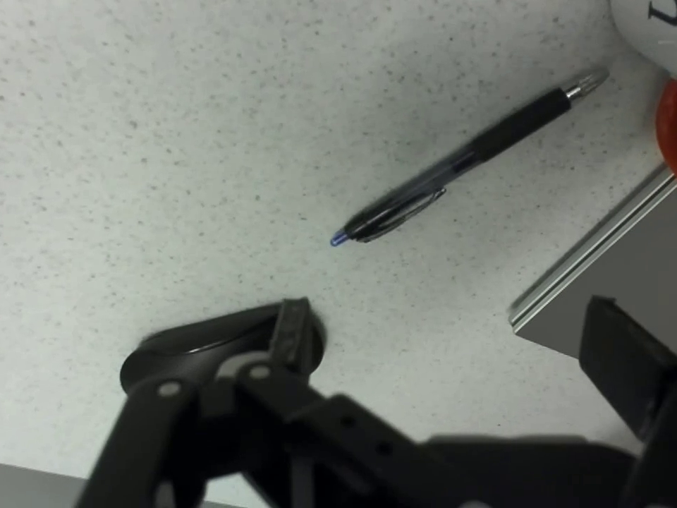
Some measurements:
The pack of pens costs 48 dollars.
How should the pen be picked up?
Grip it gently around the middle of its barrel
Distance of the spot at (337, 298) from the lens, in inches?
11.4 in.
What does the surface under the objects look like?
It is a pale, flat surface covered in small grey speckles.
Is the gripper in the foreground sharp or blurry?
Somewhat blurry
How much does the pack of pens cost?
The pack of pens costs 48 dollars.
